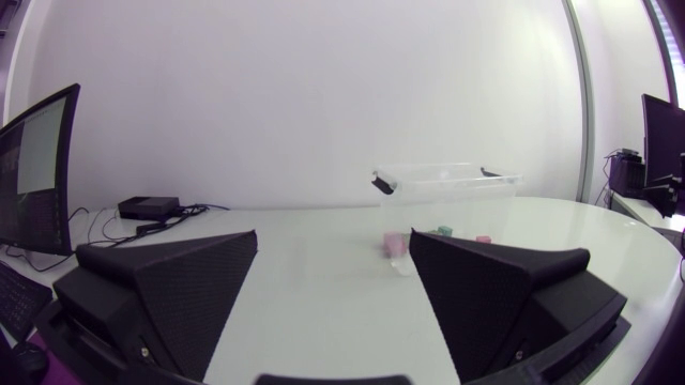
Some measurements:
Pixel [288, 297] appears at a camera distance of 35 centimeters.
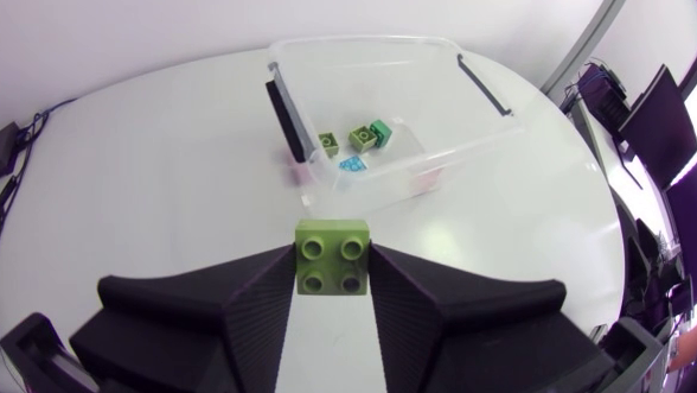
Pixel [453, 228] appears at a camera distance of 40 centimeters.
